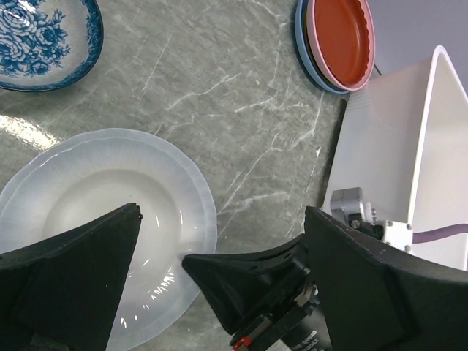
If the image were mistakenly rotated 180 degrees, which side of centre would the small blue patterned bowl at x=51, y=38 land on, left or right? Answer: right
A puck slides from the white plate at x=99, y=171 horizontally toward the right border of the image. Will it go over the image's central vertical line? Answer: yes
